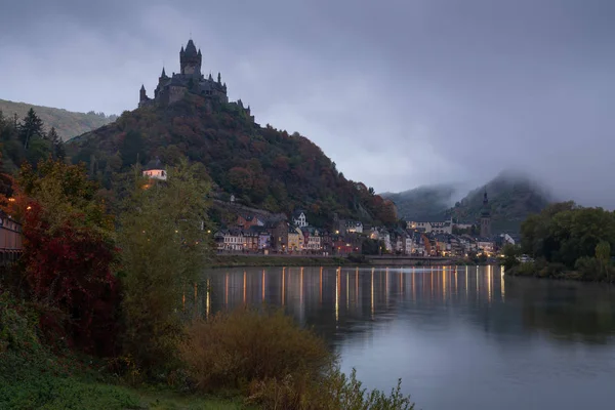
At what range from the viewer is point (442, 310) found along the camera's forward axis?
158 ft

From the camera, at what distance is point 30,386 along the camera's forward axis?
1206 cm

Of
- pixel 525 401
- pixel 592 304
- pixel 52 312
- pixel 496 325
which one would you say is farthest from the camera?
pixel 592 304

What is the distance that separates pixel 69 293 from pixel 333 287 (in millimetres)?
51133

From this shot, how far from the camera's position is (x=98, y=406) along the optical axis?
1220 centimetres

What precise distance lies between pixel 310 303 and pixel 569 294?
27.9m

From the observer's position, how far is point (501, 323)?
40656 millimetres

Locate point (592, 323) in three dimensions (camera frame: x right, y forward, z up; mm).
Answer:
(18064, 40406, -7491)

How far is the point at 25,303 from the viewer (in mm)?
16594

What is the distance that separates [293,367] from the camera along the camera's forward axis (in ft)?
57.7

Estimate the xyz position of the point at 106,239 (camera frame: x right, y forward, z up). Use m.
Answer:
(-6.88, 21.80, -1.17)

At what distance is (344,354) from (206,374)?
1227 cm

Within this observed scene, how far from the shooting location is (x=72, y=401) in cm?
1193

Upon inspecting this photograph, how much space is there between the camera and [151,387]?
16.4 meters

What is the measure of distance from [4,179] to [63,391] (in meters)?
27.9

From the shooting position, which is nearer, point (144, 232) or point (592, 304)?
point (144, 232)

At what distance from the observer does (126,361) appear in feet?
56.6

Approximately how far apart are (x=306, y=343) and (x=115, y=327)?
546 cm

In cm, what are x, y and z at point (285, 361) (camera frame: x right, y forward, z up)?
(-60, 1750, -428)

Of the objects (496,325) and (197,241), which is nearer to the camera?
(197,241)

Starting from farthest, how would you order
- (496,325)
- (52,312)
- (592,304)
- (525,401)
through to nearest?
(592,304)
(496,325)
(525,401)
(52,312)

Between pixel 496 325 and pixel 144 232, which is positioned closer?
pixel 144 232

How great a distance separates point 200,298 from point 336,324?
46.3ft
